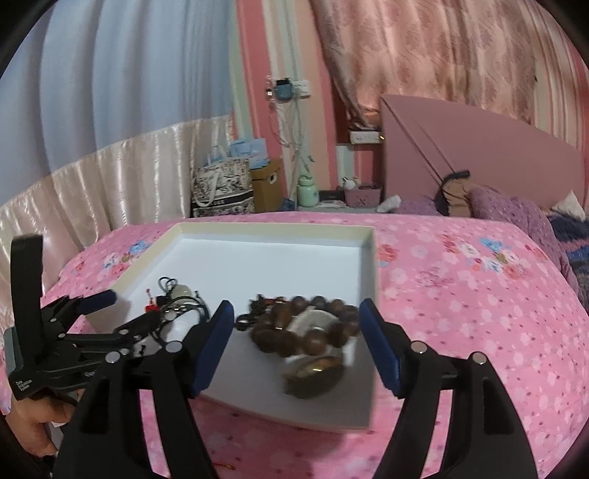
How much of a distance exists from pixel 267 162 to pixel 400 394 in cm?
110.1

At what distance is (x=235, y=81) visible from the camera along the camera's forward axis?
965 millimetres

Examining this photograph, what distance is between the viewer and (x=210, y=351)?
0.078 meters

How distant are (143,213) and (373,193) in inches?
39.91

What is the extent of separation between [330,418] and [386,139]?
106.6 centimetres

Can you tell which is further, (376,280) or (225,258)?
(225,258)

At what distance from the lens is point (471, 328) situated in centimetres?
15.9

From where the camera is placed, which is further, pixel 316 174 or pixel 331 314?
pixel 316 174

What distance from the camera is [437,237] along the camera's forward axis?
28.5 centimetres

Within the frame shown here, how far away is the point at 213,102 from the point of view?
93.8 centimetres

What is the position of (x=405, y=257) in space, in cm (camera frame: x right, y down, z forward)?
(14.2, 2.0, 26.6)

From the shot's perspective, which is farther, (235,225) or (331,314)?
(235,225)

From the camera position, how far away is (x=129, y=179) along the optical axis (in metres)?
0.540

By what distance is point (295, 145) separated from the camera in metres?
1.118

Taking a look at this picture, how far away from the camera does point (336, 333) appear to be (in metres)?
0.157

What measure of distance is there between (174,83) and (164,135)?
188 millimetres

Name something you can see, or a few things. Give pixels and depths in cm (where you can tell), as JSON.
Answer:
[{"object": "bead bracelet", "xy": [313, 332]}, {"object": "cardboard box", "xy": [267, 184], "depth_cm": 104.3}]

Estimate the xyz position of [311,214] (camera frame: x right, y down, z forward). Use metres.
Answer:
(0.029, -0.047, 0.379)
